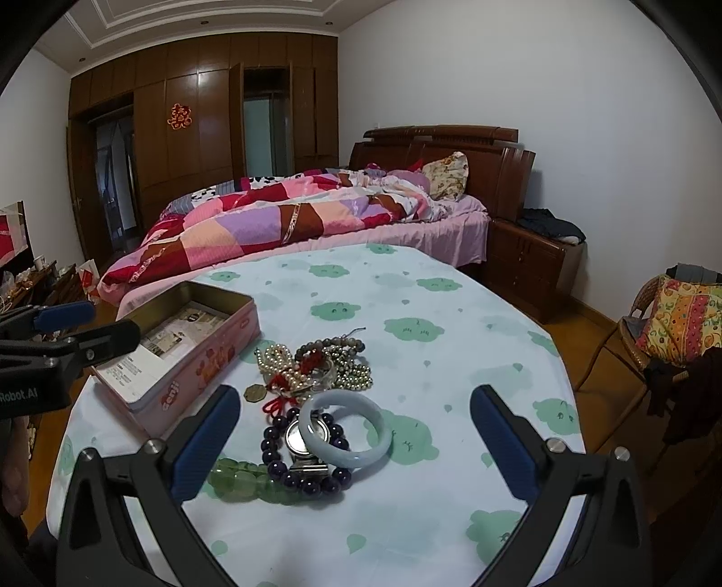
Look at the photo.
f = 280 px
camera to the spot at (311, 388) distance pls
(in cm) -> 24.4 centimetres
camera to the spot at (390, 392) distance pls
(in cm) -> 24.7 centimetres
camera to the spot at (465, 196) distance pls
(in cm) -> 158.9 centimetres
camera to the spot at (253, 343) distance pls
(in cm) -> 31.3 centimetres
camera to the spot at (341, 186) distance pls
(in cm) -> 152.6 centimetres
camera to the spot at (173, 150) distance pls
(in cm) -> 227.4 centimetres
